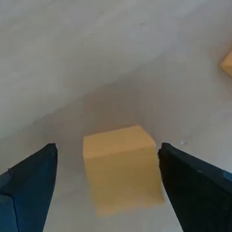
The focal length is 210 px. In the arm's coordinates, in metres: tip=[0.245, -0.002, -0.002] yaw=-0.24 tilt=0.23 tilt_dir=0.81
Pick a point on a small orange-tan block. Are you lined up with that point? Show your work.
Small orange-tan block: at (122, 169)
Where the gripper would land: (104, 154)
Offset right in the image ≈ 0.004 m
Offset up in the image ≈ 0.000 m
Image right, in the arm's axes = (cos(yaw), sin(yaw)) = (cos(-0.24), sin(-0.24)) = (0.971, -0.238)
Image up, in the arm's axes = (-sin(yaw), cos(yaw)) = (0.238, 0.971)
Move = offset right · image right + offset up · image up = 0.004 · (0.971, -0.238) + 0.000 · (0.238, 0.971) = (0.004, -0.001) m
Target = tip + move = (0.245, -0.002) + (0.004, -0.001) = (0.249, -0.003) m
Distance to move = √(0.004² + (-0.001)²) = 0.004 m
Lined up (within 0.02 m)? 0.004 < 0.02, so yes
